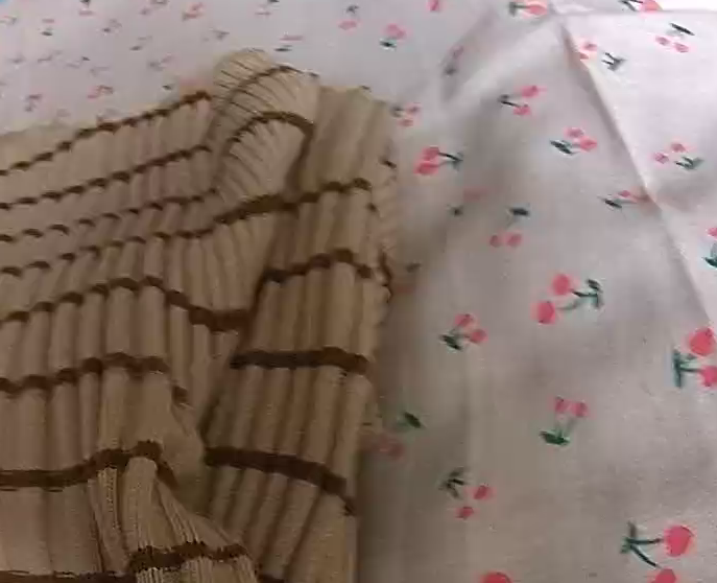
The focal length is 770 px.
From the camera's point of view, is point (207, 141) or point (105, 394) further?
point (207, 141)

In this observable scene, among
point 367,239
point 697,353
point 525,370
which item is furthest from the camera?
point 367,239

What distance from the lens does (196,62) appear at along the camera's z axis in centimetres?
36.8

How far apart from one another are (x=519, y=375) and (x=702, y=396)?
0.050 metres

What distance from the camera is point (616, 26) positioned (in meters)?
0.236

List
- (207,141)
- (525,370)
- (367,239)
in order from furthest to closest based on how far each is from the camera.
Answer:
(207,141) → (367,239) → (525,370)

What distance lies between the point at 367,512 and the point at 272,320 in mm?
54

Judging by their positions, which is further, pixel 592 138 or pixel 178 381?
pixel 592 138

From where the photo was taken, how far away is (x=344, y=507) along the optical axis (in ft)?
0.562

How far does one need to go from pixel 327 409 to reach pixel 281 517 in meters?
0.029

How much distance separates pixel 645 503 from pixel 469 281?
85 mm

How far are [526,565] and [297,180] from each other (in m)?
0.128

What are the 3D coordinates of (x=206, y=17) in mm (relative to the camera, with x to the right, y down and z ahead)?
(-76, -149, 397)

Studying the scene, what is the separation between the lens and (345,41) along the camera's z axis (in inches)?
12.91

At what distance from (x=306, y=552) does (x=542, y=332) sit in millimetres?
81

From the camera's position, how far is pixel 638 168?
0.206 metres

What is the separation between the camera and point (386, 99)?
0.958ft

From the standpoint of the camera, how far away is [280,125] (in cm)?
23.9

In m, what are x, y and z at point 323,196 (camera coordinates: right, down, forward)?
(-0.010, -0.027, 0.225)

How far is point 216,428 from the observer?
0.182 metres

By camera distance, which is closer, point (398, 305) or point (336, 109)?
point (398, 305)

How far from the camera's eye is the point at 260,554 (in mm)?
160

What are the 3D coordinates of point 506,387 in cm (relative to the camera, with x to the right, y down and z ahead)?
(3.8, 2.3, 19.3)
